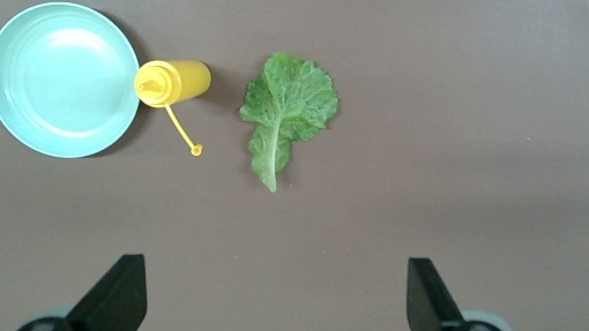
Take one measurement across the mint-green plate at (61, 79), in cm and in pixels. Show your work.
True size: about 19.8 cm
Edges: (62, 2), (62, 157)
Size in pixels = 157 - 2 = 155 px
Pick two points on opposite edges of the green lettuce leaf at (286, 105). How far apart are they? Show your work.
True size: about 14.2 cm
Edges: (250, 151), (317, 66)
Size in pixels = sqrt((317 - 250)^2 + (151 - 66)^2) = 108 px
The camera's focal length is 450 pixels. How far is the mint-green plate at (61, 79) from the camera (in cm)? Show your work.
Distance from the camera = focal length * true size / size in pixels = 450 * 19.8 / 155 = 57.5 cm
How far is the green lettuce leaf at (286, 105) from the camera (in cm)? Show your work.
Distance from the camera = focal length * true size / size in pixels = 450 * 14.2 / 108 = 59.2 cm
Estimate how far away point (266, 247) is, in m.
0.613
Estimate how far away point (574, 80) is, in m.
0.579
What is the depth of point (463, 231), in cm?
60.6
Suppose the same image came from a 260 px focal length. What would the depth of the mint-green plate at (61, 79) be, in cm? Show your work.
Distance from the camera = focal length * true size / size in pixels = 260 * 19.8 / 155 = 33.2 cm
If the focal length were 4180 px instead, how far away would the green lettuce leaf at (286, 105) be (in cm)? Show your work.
Distance from the camera = focal length * true size / size in pixels = 4180 * 14.2 / 108 = 549.6 cm
